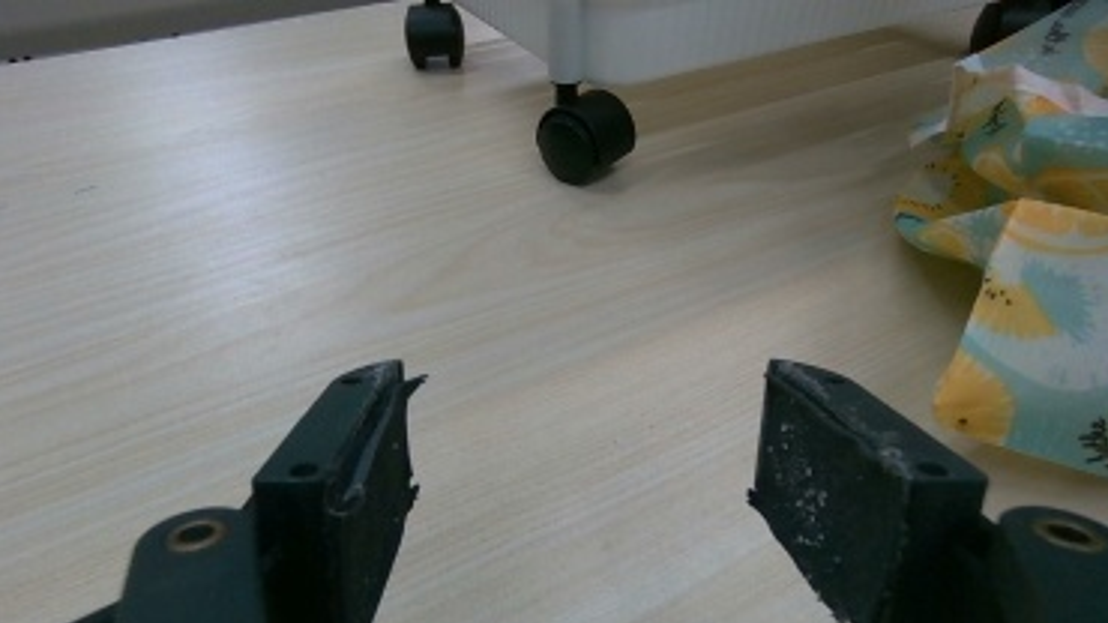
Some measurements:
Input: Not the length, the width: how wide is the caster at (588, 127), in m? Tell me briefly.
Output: Width-wise, the caster at (588, 127) comes in at 0.043 m.
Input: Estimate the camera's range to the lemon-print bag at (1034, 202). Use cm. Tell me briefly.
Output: Along the camera's viewing axis, the lemon-print bag at (1034, 202) is 17.4 cm out.
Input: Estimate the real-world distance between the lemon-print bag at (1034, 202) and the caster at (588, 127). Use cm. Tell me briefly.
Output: The lemon-print bag at (1034, 202) and the caster at (588, 127) sit about 16.5 cm from each other.
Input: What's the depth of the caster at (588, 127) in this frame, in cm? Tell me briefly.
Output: The caster at (588, 127) has a depth from the camera of 28.1 cm.
